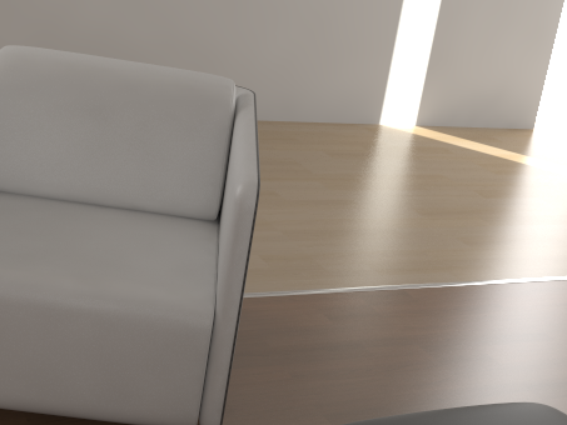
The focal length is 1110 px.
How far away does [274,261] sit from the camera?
147 inches

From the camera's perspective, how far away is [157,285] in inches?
94.9

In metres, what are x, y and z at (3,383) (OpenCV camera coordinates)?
(-0.60, 0.37, 2.40)

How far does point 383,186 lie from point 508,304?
46.9 inches

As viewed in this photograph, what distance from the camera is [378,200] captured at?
15.0ft

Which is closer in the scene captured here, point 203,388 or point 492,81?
point 203,388

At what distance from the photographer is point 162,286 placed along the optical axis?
7.91 ft

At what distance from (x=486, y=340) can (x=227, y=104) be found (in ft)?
3.70

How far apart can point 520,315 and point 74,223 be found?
1.60 meters

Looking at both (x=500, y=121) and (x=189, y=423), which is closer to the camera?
(x=189, y=423)

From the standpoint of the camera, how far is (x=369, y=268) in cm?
381

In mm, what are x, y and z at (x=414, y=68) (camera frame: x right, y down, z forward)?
(690, -758, 5816)

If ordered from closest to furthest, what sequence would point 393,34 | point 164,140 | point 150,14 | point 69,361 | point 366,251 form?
point 69,361 → point 164,140 → point 366,251 → point 150,14 → point 393,34

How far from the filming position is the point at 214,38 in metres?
5.23

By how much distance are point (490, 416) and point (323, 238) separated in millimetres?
1894

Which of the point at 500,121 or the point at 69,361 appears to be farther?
the point at 500,121

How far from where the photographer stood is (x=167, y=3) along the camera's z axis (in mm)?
5068

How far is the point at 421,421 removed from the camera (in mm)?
2107

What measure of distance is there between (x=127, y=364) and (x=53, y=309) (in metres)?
0.20

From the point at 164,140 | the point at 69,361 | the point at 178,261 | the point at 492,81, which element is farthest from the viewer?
the point at 492,81

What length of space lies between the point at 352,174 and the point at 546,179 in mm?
1067

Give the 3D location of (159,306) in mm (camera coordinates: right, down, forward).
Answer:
(-264, 201, 2366)

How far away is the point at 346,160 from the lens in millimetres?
5064
